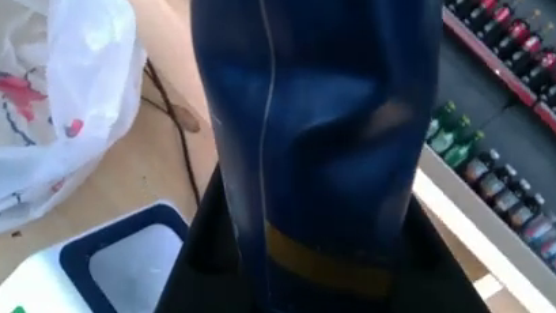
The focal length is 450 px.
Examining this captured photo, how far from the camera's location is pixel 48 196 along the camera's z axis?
0.977 ft

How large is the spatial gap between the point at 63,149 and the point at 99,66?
0.340 feet

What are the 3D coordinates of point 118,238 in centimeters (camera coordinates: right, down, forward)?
(-9.6, 4.9, 26.3)

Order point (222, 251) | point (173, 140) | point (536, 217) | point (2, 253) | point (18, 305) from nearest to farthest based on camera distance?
point (222, 251)
point (18, 305)
point (2, 253)
point (173, 140)
point (536, 217)

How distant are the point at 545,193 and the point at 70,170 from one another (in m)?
1.860

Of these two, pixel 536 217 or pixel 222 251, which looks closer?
pixel 222 251

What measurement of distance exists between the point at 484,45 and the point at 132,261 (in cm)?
171.9

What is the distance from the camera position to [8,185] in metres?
0.275

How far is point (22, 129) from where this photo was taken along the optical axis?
0.352 meters

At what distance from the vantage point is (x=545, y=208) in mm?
1709

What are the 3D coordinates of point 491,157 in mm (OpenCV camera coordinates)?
(820, 3, 1734)

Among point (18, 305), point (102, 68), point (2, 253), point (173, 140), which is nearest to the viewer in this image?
point (18, 305)

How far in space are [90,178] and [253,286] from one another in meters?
0.337

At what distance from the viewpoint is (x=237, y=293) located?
75 millimetres

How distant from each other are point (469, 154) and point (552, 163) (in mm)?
300

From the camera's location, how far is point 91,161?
13.19 inches

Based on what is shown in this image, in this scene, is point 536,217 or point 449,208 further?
point 536,217

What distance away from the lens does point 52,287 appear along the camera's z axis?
221 millimetres

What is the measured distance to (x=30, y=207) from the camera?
285mm

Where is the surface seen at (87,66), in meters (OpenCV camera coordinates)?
(-0.169, -0.080, 0.386)

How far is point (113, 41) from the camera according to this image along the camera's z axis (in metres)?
0.391

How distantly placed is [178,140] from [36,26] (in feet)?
0.601
